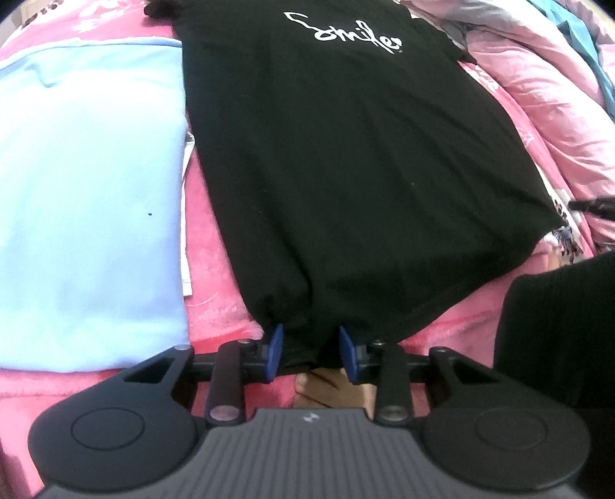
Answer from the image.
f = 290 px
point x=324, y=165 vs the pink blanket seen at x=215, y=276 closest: The pink blanket seen at x=215, y=276.
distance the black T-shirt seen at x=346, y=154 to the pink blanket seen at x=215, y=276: 12.0 cm.
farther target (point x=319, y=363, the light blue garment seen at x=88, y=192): Point x=319, y=363.
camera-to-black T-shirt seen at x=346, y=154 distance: 18.7 cm.
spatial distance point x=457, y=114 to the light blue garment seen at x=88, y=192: 35.0 cm.
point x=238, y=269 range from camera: 13.7 cm.
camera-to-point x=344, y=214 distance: 17.0 cm.
